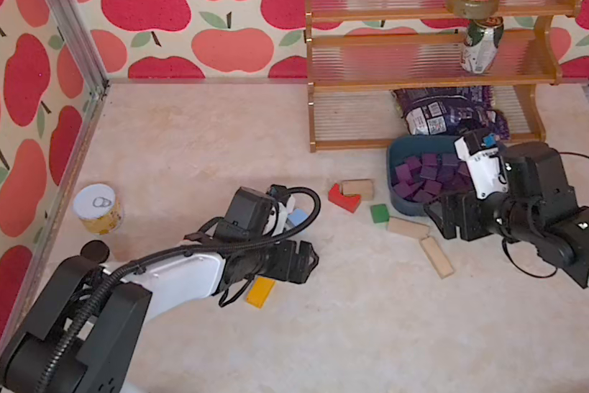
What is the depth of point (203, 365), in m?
0.840
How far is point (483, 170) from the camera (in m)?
0.733
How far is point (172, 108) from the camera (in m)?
1.187
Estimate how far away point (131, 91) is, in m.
1.238
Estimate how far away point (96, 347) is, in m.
0.455
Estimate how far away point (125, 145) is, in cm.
112.6
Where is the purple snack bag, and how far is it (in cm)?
(426, 110), 108.5 cm
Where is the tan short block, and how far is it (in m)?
(366, 188), 1.028 m
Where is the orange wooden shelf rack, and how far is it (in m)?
(387, 57), 1.218 m
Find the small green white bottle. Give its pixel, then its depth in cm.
(481, 39), 95.9 cm
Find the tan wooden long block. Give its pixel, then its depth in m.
(444, 268), 0.935 m
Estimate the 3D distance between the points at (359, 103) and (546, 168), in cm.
61.8
